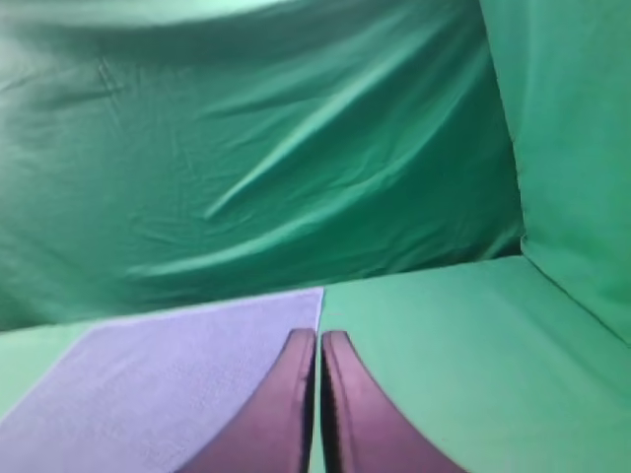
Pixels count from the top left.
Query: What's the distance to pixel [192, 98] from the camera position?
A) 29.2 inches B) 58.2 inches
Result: A
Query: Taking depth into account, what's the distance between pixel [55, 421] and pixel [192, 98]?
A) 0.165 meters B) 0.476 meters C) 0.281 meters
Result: B
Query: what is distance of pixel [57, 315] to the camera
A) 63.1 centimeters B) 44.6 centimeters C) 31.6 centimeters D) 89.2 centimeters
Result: D
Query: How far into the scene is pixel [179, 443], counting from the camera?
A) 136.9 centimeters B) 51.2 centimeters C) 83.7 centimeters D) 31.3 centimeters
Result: B
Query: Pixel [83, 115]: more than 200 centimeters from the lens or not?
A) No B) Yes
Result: A
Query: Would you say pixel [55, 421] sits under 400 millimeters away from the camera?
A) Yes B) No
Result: B
